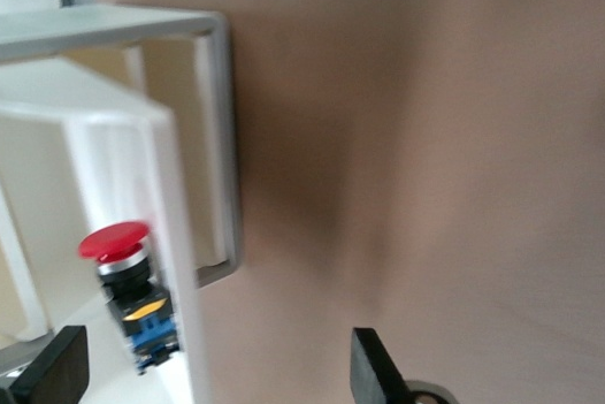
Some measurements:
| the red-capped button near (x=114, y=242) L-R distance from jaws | Left: 2.8 in |
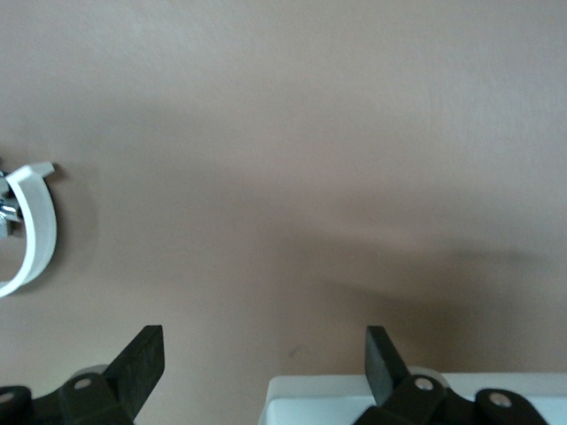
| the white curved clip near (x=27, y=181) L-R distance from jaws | Left: 7.9 in |
